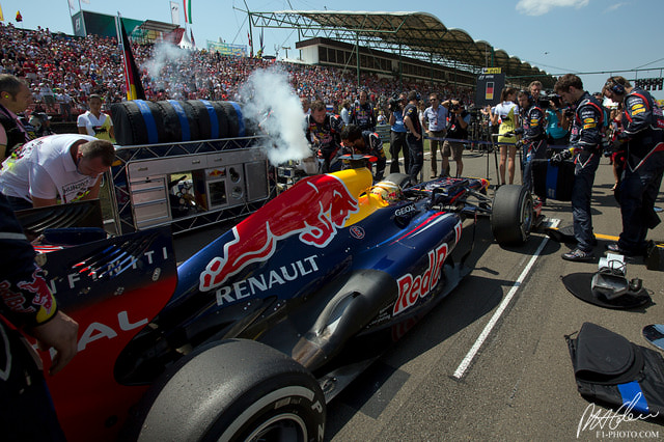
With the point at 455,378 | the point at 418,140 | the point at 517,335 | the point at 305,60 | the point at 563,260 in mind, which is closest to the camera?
the point at 455,378

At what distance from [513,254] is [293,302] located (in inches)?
123

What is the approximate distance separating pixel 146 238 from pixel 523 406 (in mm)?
2208

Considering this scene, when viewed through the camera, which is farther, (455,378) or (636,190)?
(636,190)

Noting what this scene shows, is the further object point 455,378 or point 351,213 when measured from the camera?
point 351,213

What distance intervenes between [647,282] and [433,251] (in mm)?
2294

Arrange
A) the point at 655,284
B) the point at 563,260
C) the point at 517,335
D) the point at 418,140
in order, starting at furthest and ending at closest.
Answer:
the point at 418,140, the point at 563,260, the point at 655,284, the point at 517,335

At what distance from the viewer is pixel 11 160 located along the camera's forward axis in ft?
9.84

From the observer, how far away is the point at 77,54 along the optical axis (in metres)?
20.8

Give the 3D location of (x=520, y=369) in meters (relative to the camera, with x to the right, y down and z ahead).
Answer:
(1.23, 0.98, 2.50)

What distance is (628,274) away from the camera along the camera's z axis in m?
3.83

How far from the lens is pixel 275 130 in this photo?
6.73 meters

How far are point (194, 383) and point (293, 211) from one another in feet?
4.43

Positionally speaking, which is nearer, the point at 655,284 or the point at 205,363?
the point at 205,363

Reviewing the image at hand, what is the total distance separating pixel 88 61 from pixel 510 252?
2342 cm

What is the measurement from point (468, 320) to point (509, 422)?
1.09 meters

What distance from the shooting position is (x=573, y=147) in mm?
4195

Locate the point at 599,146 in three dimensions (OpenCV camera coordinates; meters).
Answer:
(2.83, -0.79, 4.04)

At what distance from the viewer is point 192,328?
6.71 ft

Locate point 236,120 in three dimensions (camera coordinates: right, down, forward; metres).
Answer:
(-1.58, -1.65, 6.28)

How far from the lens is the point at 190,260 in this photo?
7.39 feet

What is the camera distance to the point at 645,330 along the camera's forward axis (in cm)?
281

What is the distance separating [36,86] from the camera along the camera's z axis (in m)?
15.2
